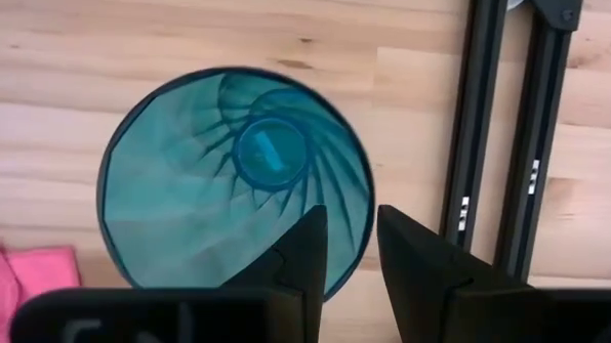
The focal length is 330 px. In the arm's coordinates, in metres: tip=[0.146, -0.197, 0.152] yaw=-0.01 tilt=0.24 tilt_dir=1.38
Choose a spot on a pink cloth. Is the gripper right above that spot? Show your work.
Pink cloth: pixel (37, 270)
Going straight down, the gripper lands at: (330, 160)
Gap right in the image ≈ -0.229 m
Gap up in the image ≈ -0.085 m
Image right, in the arm's axes = (cos(yaw), sin(yaw)) = (cos(-0.01), sin(-0.01)) = (1.000, -0.010)
Image up, in the arm's axes = (-sin(yaw), cos(yaw)) = (0.010, 1.000)
Move = gap right × image right + gap up × image up = -0.229 × (1.000, -0.010) + (-0.085) × (0.010, 1.000) = (-0.230, -0.083) m
New position = tip + move = (0.146, -0.197) + (-0.230, -0.083) = (-0.084, -0.280) m
Length of the move = √((-0.230)² + (-0.083)²) = 0.245 m
Lined up (within 0.02 m)? 0.245 ≥ 0.02, so no
